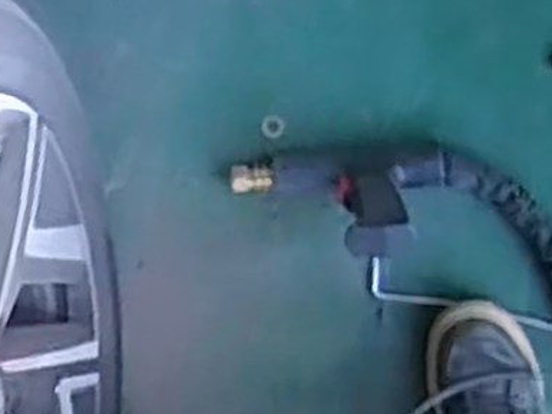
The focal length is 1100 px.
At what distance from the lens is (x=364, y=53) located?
3.592 feet

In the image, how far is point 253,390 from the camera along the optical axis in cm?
116.5

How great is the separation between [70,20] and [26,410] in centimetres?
41.3

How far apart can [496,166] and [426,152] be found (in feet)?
0.23

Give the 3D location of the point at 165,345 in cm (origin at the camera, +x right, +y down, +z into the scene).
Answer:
(-11.3, 14.2, 115.3)

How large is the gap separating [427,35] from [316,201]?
0.20 m

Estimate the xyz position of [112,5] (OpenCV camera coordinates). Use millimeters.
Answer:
(-167, -207, 1118)

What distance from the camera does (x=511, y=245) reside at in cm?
107.5

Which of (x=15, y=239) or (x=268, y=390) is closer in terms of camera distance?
(x=15, y=239)

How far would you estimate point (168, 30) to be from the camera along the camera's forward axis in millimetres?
1116

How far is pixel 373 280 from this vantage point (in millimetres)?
1116

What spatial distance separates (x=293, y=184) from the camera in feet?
3.69

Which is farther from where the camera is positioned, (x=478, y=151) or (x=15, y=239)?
(x=478, y=151)

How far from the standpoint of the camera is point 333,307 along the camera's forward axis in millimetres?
1143

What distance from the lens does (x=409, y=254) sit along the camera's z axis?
3.610 feet

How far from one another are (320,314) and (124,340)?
20.2cm

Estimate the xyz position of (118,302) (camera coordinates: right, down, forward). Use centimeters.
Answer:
(-16.0, 9.7, 113.8)

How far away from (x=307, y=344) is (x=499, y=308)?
20.4cm

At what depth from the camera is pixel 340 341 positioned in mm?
1153

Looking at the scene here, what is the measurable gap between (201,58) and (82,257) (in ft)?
0.78
